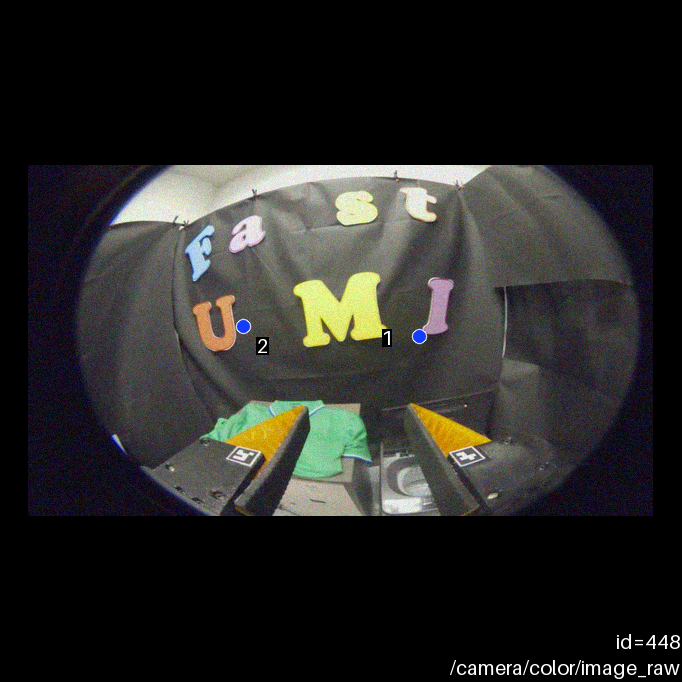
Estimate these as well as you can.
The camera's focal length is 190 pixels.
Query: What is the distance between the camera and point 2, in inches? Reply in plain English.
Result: Point 2 lies at roughly 35.4 inches from the camera.
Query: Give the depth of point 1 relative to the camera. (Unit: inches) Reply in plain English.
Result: Relative to the camera, point 1 sits at a depth of 33.4 inches.
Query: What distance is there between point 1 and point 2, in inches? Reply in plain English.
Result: A string stretched from point 1 to point 2 would measure 34.9 inches.
